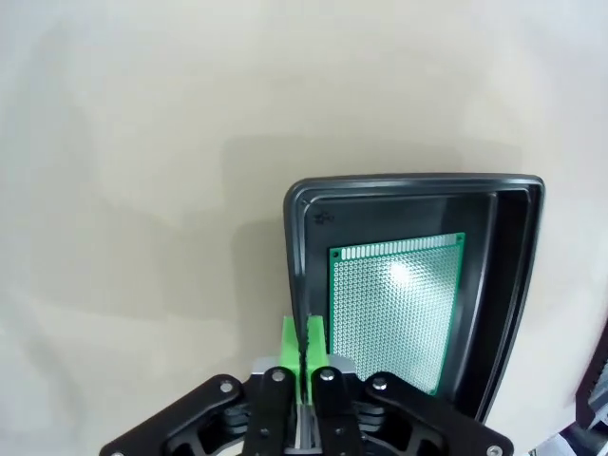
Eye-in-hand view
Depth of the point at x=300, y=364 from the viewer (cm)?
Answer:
12.2 cm
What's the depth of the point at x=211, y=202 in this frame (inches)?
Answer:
5.7 in
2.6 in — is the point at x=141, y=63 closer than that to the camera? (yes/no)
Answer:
no
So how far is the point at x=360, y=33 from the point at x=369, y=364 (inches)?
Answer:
6.6 in
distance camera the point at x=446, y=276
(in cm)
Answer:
17.7 cm
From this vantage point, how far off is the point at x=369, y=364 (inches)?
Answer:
7.0 in
